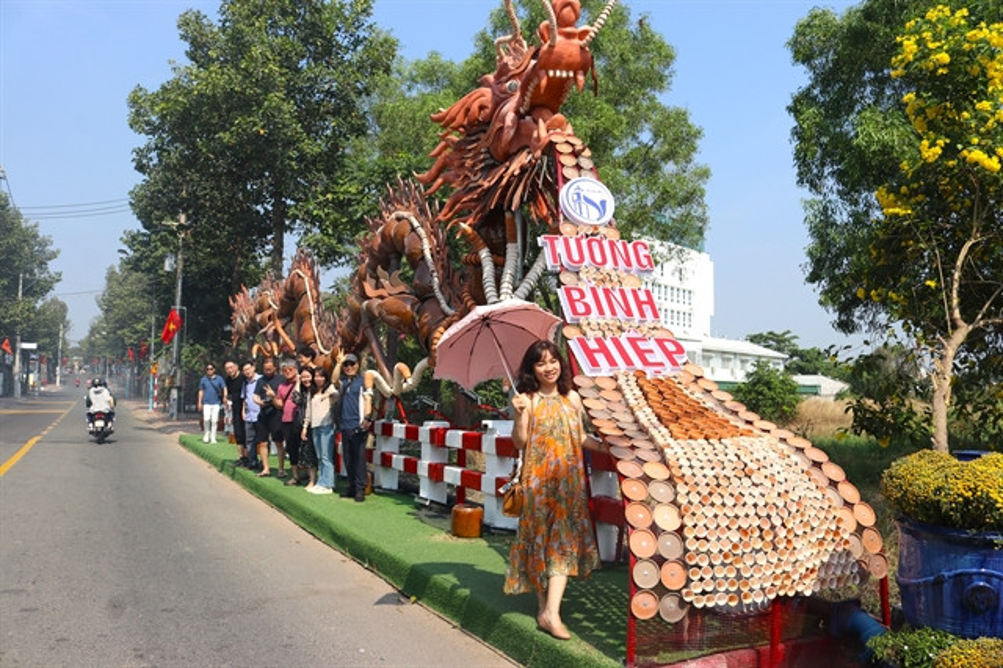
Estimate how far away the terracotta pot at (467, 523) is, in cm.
689.5
